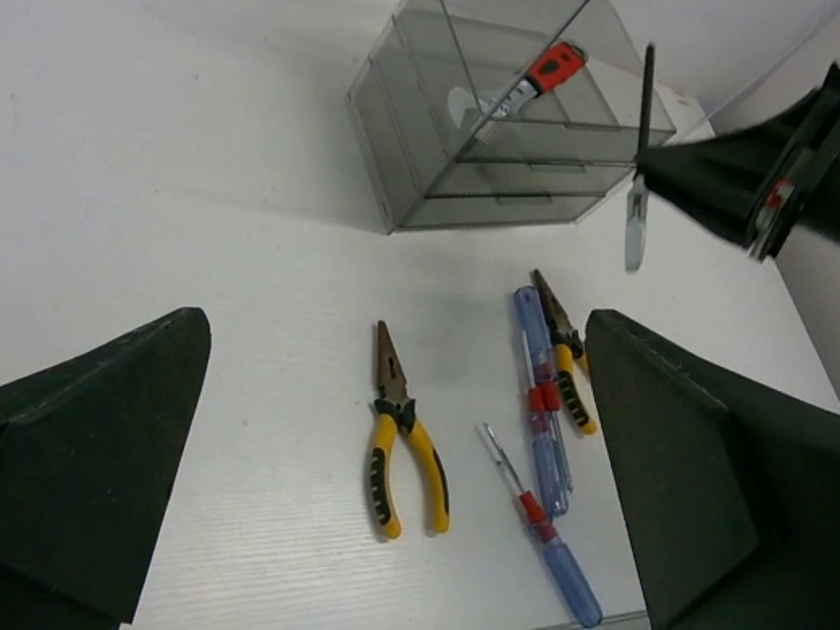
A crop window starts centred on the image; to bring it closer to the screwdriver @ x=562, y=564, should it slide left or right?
Right.
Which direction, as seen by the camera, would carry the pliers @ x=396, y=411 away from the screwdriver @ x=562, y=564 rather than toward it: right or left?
Left.
